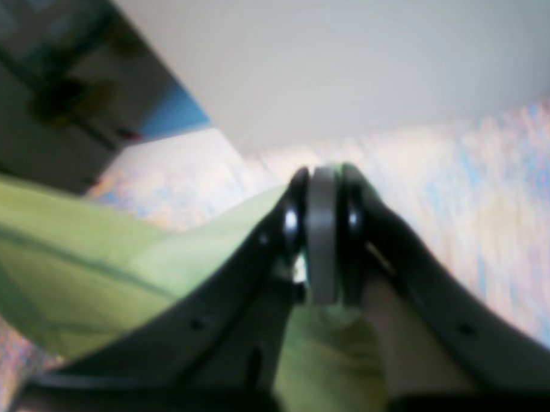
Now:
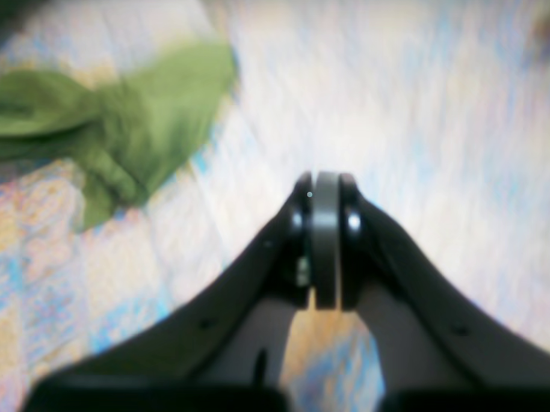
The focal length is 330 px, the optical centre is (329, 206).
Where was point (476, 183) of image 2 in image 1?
hidden
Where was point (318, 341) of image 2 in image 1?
out of view
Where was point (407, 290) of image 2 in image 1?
on the gripper
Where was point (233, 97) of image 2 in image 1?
hidden
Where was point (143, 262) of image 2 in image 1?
out of view
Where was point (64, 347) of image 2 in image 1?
out of view
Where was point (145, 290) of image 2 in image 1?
out of view
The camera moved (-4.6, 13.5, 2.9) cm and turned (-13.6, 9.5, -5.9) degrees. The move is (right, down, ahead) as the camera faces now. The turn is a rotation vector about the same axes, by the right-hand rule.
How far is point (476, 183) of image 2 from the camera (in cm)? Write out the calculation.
Match in image 1: hidden, so can't triangulate
Estimated depth ~ 37.3 cm
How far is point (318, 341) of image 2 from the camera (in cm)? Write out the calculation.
Match in image 1: out of view, so can't triangulate
Estimated depth ~ 31.9 cm
